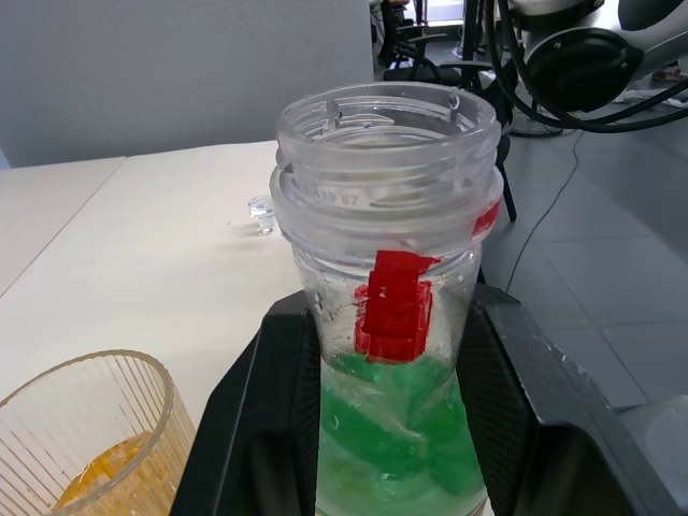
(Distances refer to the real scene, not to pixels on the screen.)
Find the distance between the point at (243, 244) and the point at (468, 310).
approx. 34.7 cm
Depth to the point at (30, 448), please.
approx. 15.3 cm
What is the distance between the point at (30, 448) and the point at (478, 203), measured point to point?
approx. 17.9 cm
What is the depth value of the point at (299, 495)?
approx. 6.5 cm
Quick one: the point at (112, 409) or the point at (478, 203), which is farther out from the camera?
the point at (112, 409)
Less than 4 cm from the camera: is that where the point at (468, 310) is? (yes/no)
no
